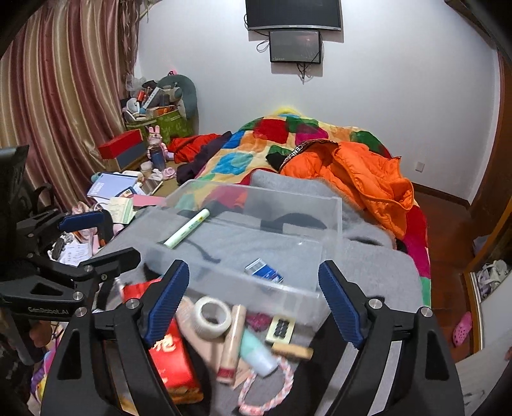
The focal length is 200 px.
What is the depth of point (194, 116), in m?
1.821
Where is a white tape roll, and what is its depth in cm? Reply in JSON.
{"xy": [213, 317], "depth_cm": 17.6}
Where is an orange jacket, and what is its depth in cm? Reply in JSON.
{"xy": [362, 179], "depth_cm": 39.8}
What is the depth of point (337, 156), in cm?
44.5
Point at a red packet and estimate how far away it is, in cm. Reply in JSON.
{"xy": [173, 362], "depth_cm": 13.2}
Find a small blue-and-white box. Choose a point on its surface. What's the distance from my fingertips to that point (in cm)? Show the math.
Where the fingertips would meet: pixel (253, 267), depth ≈ 12.9 cm
Small blue-and-white box: pixel (264, 270), depth ≈ 25.1 cm
Forward = object depth - fingertip depth = 25.1 - 12.9 = 12.2 cm
Right of the fingertips ≈ 1.5 cm
Down from the fingertips ≈ 4.0 cm
Total distance = √(forward² + right² + down²) = √(12.2² + 1.5² + 4.0²) = 12.9 cm
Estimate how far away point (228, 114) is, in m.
1.724
